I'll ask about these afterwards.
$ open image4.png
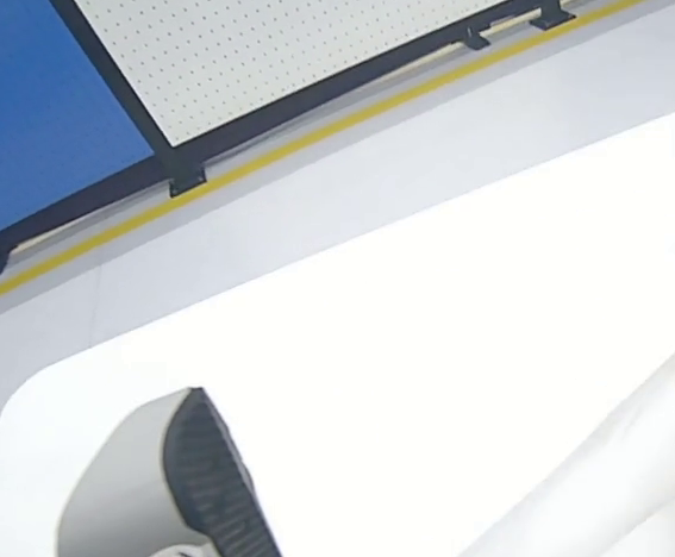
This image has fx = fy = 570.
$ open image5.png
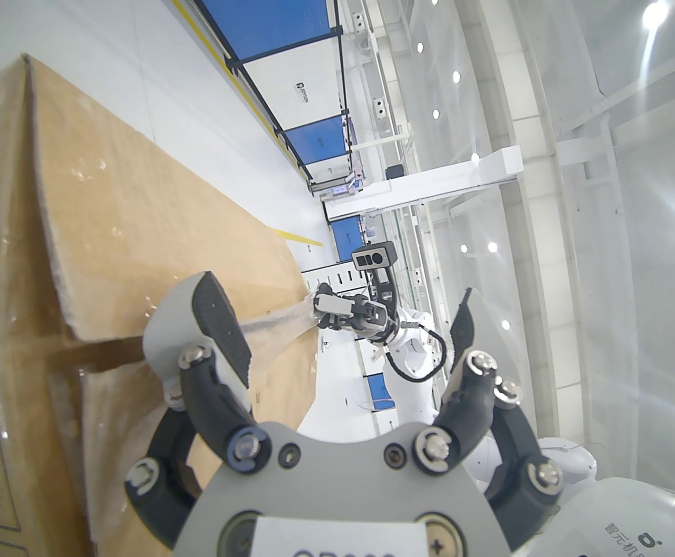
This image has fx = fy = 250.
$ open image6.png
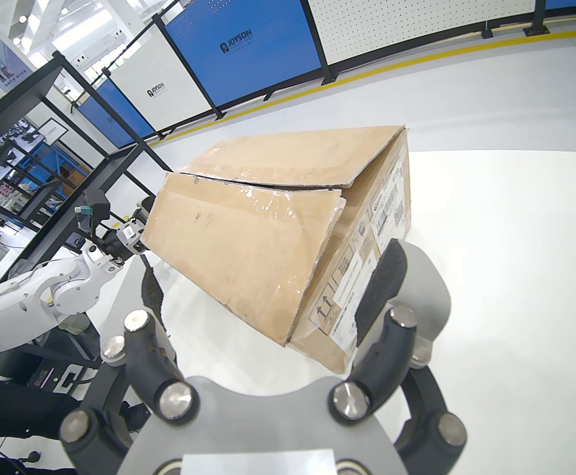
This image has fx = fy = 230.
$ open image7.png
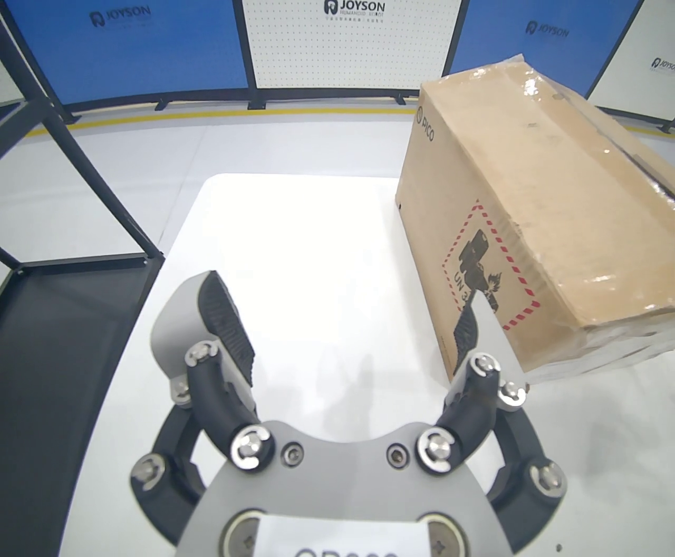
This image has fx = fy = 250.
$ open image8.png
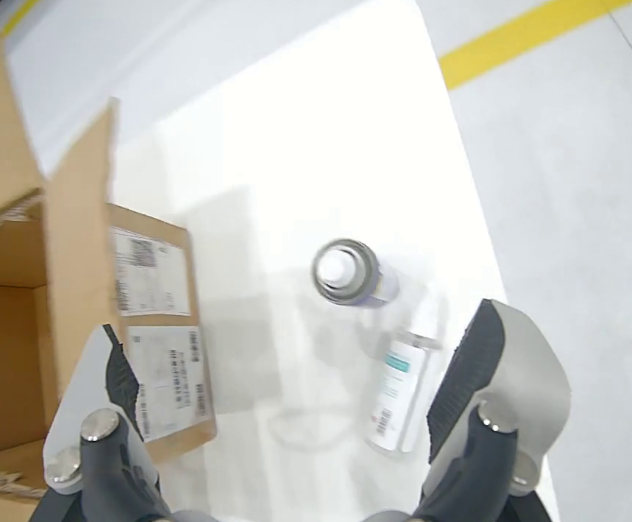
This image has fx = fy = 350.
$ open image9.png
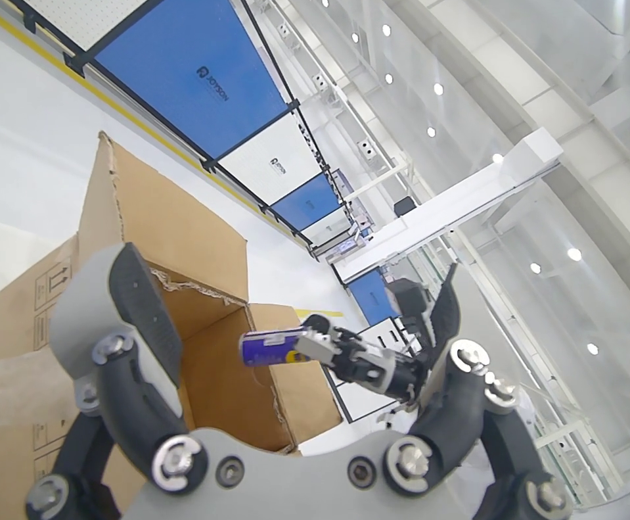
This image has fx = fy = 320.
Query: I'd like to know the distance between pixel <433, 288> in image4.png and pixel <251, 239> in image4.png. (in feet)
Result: 5.1 feet
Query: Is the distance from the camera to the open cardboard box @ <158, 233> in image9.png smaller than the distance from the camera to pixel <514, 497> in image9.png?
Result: no
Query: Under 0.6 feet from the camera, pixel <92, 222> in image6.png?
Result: no
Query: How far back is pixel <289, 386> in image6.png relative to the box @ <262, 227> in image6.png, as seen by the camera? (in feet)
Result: 0.4 feet
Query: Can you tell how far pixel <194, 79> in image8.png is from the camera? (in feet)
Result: 4.1 feet
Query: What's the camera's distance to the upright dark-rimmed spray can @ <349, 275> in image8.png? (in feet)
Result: 0.7 feet
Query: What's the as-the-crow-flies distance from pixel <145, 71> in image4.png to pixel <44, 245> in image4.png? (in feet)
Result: 2.3 feet
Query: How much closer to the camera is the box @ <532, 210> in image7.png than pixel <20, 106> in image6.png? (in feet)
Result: 1.4 feet
